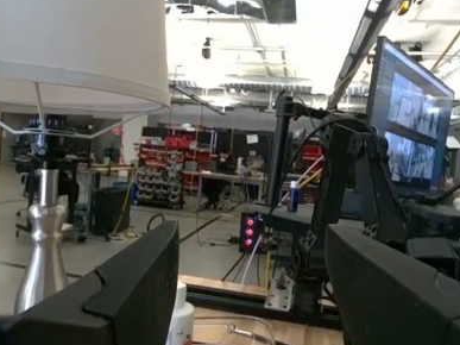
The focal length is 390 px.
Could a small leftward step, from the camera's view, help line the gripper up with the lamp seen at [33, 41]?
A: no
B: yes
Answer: B
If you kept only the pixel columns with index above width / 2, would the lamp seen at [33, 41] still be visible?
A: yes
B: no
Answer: B
